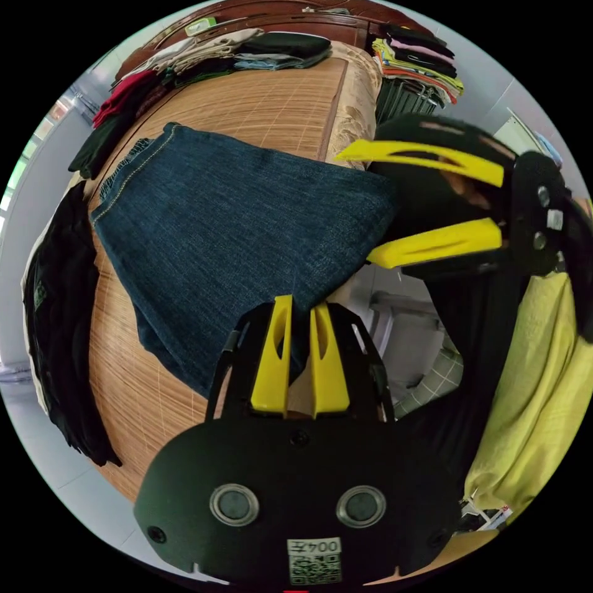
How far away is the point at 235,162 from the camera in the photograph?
261 millimetres

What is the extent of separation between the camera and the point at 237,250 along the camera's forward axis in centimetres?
25.0

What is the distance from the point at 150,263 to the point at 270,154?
0.288 metres

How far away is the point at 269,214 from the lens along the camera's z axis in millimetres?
253

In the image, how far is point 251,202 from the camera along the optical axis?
0.256m

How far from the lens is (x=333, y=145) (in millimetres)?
291

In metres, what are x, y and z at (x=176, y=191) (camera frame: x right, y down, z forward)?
(-0.237, -0.210, 0.265)

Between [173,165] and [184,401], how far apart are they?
0.497m

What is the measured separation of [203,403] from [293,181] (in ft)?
1.349

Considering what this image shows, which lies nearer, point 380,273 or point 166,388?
point 166,388

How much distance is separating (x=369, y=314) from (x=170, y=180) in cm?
100.8

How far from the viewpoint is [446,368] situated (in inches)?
12.88

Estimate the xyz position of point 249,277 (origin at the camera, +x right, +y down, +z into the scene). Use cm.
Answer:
(-6.7, -2.7, 24.6)

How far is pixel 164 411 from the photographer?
0.850 ft

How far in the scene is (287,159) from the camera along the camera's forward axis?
0.828ft

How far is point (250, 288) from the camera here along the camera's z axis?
0.803 feet

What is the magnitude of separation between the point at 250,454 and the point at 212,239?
28.1cm

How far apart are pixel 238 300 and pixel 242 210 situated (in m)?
0.144

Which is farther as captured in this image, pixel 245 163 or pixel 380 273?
pixel 380 273

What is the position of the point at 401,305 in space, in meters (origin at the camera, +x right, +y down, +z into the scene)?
(0.466, 0.037, 0.701)
